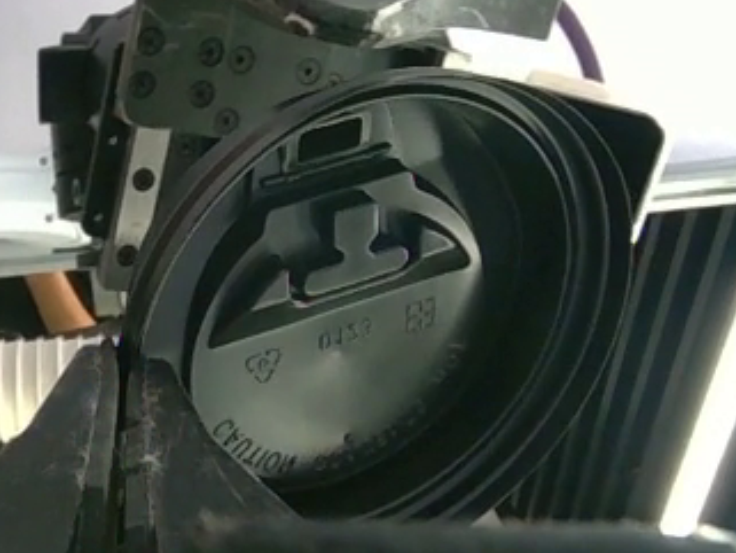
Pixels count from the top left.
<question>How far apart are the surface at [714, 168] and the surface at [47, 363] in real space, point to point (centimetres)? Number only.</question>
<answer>62.5</answer>
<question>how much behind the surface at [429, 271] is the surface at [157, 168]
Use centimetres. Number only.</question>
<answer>6.5</answer>
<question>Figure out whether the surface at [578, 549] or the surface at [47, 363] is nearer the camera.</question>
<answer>surface at [578, 549]</answer>
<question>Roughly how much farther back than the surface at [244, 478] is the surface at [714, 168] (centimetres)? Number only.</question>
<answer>89.5</answer>
